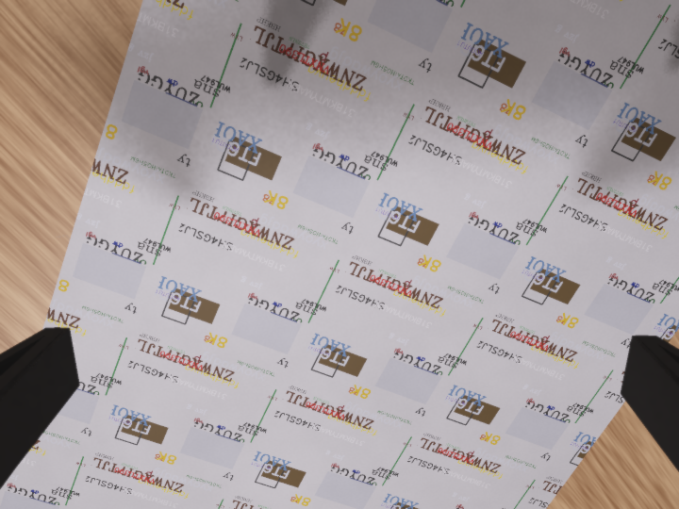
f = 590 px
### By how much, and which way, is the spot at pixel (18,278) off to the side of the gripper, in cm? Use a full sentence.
The left/right displacement of the spot at pixel (18,278) relative to the tool tip is 11.1cm to the left.

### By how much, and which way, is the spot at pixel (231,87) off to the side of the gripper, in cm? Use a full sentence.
The left/right displacement of the spot at pixel (231,87) relative to the tool tip is 3.6cm to the left.

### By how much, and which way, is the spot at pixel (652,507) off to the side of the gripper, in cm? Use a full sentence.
The left/right displacement of the spot at pixel (652,507) relative to the tool tip is 12.8cm to the right.

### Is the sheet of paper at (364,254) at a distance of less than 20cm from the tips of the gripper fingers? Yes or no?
yes

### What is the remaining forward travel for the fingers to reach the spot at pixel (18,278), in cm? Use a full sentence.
Projected onto the approach axis, the distance from the fingertips to the spot at pixel (18,278) comes to 7.8cm.

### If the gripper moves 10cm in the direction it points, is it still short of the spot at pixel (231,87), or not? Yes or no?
no

